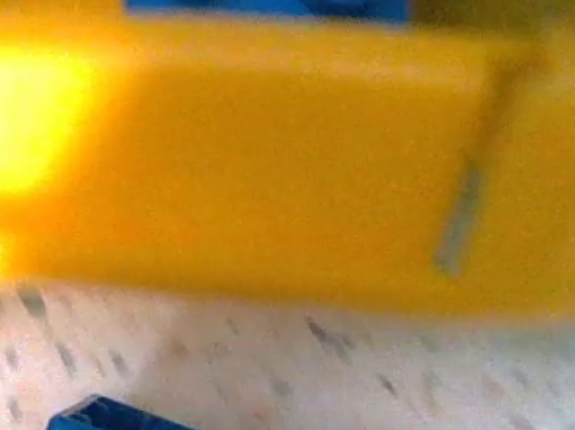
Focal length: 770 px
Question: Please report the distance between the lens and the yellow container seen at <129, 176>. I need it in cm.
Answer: about 6.0 cm

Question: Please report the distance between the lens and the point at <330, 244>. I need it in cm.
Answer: about 6.6 cm

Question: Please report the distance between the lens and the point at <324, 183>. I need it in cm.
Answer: about 6.3 cm

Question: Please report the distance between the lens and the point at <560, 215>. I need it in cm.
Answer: about 6.2 cm

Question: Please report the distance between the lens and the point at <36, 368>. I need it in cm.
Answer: about 9.8 cm

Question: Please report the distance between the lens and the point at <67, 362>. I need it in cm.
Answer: about 9.9 cm

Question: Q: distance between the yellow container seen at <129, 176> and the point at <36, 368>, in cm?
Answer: about 5.0 cm

